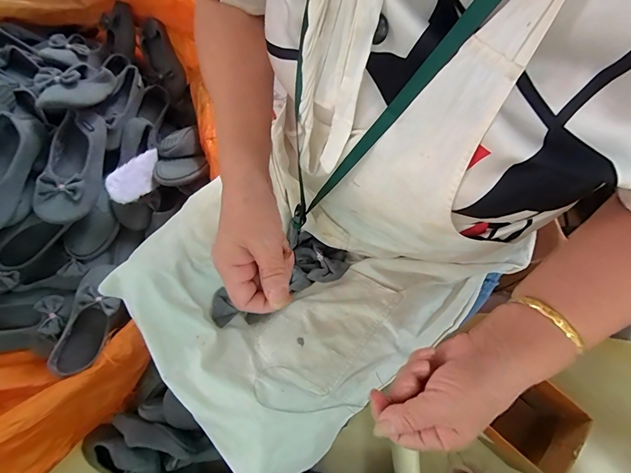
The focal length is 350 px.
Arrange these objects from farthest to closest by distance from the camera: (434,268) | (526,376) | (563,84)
(434,268), (526,376), (563,84)

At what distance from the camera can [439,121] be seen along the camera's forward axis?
203 mm

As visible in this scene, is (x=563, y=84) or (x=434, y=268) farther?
(x=434, y=268)

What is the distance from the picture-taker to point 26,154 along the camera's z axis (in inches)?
24.08

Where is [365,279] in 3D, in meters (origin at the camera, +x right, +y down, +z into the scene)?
(0.060, 0.052, 0.428)

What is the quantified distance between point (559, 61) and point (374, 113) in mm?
100

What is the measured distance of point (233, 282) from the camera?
299 mm

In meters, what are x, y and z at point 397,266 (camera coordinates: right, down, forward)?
(0.095, 0.036, 0.418)

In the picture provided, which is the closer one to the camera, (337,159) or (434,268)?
(337,159)

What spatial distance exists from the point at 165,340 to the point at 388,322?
25.7 centimetres

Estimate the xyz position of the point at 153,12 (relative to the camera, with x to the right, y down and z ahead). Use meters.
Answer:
(-0.404, -0.558, 0.868)

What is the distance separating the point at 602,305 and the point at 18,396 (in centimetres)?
103.5

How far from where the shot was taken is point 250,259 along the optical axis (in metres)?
0.31

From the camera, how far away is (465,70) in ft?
0.58

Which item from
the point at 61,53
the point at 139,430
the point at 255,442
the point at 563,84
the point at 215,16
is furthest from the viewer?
the point at 61,53

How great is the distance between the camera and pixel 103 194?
2.337 feet

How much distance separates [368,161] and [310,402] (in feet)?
0.84

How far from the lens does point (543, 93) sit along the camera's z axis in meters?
0.18

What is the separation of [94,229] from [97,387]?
305 millimetres

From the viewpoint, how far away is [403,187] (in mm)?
260

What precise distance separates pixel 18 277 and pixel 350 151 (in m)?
0.72

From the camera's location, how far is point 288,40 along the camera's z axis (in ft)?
0.77

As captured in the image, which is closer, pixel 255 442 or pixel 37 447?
pixel 255 442
